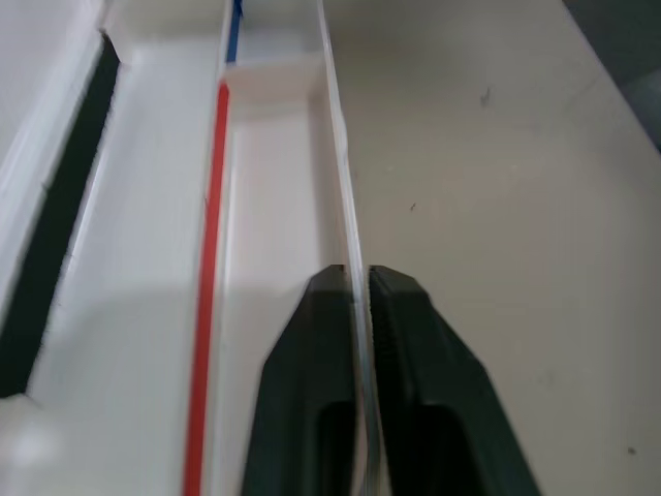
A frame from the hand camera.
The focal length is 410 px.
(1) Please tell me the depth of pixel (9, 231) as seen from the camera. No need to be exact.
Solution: 101 millimeters
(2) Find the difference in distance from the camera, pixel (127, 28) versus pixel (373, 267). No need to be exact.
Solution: 56 millimeters
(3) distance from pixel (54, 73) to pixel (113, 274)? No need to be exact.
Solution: 71 millimeters
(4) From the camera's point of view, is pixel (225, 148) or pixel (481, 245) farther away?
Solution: Pixel (225, 148)
